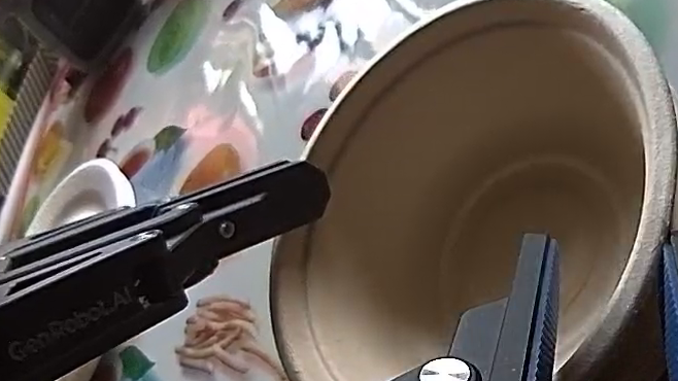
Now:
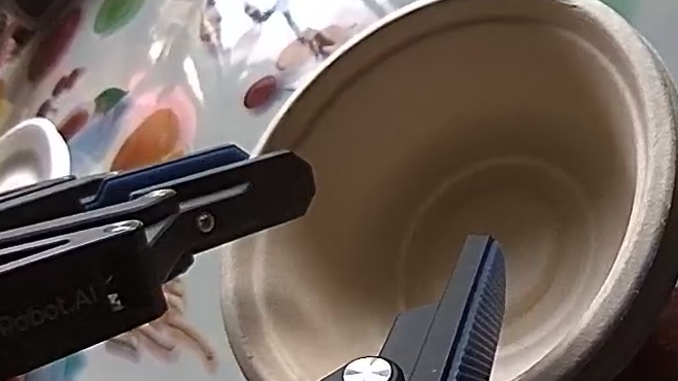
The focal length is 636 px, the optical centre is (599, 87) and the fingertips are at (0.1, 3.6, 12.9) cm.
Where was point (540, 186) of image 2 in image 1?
[575, 186]
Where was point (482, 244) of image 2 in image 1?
[541, 242]
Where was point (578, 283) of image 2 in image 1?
[608, 282]
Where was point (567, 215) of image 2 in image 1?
[600, 214]
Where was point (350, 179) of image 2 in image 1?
[392, 190]
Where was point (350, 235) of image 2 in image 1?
[397, 244]
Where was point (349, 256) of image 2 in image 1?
[396, 266]
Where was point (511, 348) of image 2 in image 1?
[560, 347]
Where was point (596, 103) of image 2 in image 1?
[612, 101]
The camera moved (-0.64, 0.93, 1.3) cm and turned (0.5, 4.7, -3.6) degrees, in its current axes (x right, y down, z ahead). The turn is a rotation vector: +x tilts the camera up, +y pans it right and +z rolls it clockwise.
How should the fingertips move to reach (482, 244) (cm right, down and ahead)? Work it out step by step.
In image 1: (541, 242)
Lens distortion: small
Without the rotation = (541, 242) rotated by (-0.5, -4.7, 3.6) degrees = (478, 244)
Disparity in x = 478 − 482 = -4 px, too small to triangulate
Depth by eye ≈ 11.2 cm
Right of the camera = (x − centre x) × depth ÷ focal length = (482 − 599) × 11.2 ÷ 636 = -2.1 cm
Down from the camera = (y − centre y) × depth ÷ focal length = (244 − 87) × 11.2 ÷ 636 = 2.8 cm
Offset = (right, down, depth) − fingertips = (-2.1, 2.8, 11.2) − (0.1, 3.6, 12.9) = (-2.2, -0.8, -1.7) cm
If I closed now, would that point be between the fingertips? maybe
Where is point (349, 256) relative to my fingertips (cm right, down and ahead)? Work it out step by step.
In image 1: (396, 266)
Lens distortion: too large to triangulate
Depth by eye ≈ 18.0 cm
Right of the camera ≈ -7.7 cm
Down from the camera ≈ 5.2 cm
Offset = (right, down, depth) − fingertips = (-7.7, 5.2, 18.0) − (0.1, 3.6, 12.9) = (-7.8, 1.6, 5.1) cm
If I closed now, would that point be between the fingertips? no
